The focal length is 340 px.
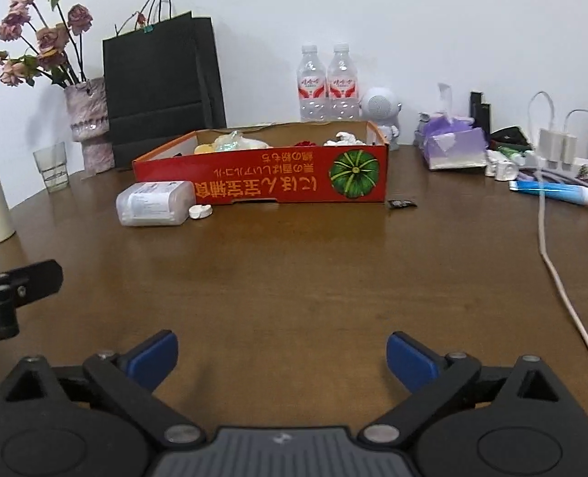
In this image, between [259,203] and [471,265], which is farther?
[259,203]

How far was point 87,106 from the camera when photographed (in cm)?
66.0

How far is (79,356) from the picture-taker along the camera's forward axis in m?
0.198

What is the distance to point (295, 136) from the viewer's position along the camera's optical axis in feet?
1.966

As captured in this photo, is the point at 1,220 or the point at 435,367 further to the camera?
the point at 1,220

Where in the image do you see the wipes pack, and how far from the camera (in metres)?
(156,203), 0.369 metres

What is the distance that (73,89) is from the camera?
0.633 m

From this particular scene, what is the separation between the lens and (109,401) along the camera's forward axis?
0.064 m

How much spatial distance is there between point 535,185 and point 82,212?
72.5 cm

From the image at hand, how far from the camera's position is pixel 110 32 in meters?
0.677

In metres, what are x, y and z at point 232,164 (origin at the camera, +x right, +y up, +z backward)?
(-0.074, 0.091, -0.402)

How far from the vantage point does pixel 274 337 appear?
214mm

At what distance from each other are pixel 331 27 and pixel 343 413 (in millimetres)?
732

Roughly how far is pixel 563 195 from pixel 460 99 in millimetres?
368

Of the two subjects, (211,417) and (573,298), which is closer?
(211,417)

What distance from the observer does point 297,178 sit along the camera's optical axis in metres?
0.403

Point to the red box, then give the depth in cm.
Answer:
(264, 181), 41.0 cm

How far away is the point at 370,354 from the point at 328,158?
0.251m

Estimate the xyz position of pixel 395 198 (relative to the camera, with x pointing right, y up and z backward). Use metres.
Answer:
(0.131, 0.053, -0.422)
